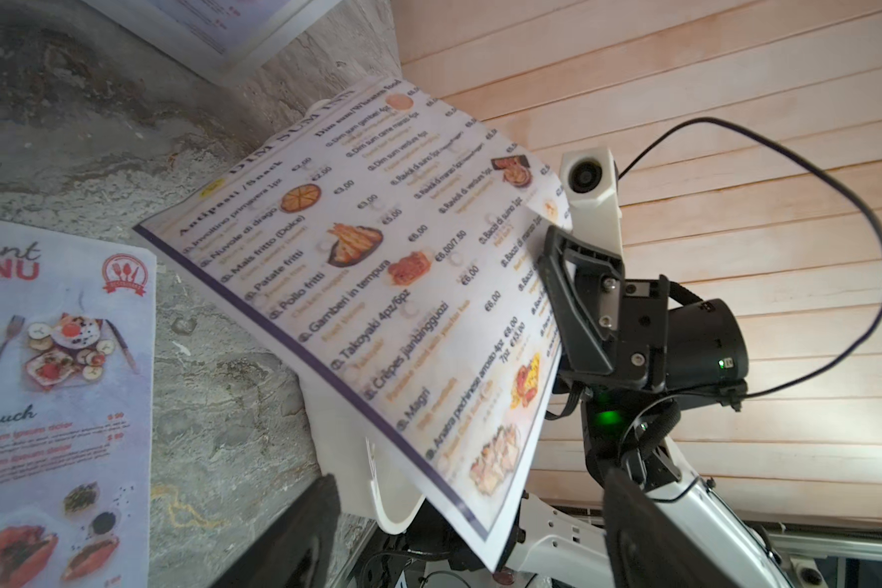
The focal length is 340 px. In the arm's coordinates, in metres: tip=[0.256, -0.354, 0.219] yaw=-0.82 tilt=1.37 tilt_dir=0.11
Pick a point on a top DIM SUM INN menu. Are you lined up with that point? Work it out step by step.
Top DIM SUM INN menu: at (364, 240)
Where the gripper would land if it went straight down: (449, 485)
Gap right in the image ~ -0.017 m
Gap up in the image ~ 0.075 m
Image right, in the arm's axes = (cos(yaw), sin(yaw)) = (cos(-0.82), sin(-0.82)) = (0.682, -0.731)
Image up, in the arm's axes = (-sin(yaw), cos(yaw)) = (0.731, 0.682)
Move = gap right * image right + gap up * image up = -0.017 * (0.682, -0.731) + 0.075 * (0.731, 0.682) = (0.043, 0.064) m
New position = tip + move = (0.256, -0.354) + (0.043, 0.064) = (0.299, -0.290) m
Distance to move = sqrt(0.043**2 + 0.064**2) = 0.077 m
Lined up (within 0.02 m)? 0.077 >= 0.02, so no
